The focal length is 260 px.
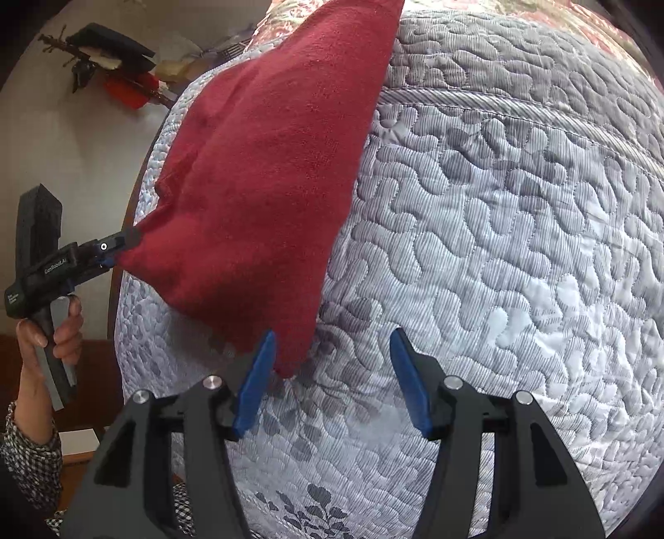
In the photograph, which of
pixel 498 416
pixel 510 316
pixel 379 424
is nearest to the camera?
pixel 498 416

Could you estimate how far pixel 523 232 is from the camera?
154mm

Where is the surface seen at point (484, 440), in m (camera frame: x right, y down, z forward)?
(0.127, 0.141, 0.150)

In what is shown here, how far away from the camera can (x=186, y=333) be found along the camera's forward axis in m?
0.29

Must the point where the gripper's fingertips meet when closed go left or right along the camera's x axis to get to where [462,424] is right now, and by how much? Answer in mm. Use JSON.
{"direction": "right", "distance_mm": 37}

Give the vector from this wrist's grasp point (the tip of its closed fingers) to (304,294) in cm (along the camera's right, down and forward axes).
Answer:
(-2.2, -2.0, 5.6)

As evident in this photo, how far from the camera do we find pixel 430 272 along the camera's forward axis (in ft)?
0.62

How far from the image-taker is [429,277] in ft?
0.63

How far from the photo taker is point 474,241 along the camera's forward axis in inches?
6.99

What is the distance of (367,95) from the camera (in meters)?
0.17

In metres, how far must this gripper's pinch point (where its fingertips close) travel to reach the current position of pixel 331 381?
0.10

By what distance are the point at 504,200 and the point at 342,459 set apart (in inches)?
10.78

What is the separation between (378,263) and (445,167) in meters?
0.10

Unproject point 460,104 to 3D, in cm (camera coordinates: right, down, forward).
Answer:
(11.2, -14.9, 16.8)

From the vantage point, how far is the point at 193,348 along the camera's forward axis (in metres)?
0.28

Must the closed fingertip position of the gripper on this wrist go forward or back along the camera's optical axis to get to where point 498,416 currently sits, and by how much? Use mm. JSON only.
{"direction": "back", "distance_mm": 67}

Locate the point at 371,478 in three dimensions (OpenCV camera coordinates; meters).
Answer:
(0.037, 0.200, 0.186)

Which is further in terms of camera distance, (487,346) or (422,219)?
(422,219)

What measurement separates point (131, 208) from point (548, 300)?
239.3cm

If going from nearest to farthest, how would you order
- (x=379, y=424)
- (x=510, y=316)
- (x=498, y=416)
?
(x=498, y=416), (x=510, y=316), (x=379, y=424)

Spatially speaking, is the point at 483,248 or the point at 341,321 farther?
the point at 341,321

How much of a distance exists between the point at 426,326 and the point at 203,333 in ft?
0.82

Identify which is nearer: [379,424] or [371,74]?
[371,74]

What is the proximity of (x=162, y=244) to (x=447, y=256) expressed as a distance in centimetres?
24.4

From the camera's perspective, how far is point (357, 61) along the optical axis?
0.504 feet

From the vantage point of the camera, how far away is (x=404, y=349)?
0.341 feet

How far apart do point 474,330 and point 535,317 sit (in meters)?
0.05
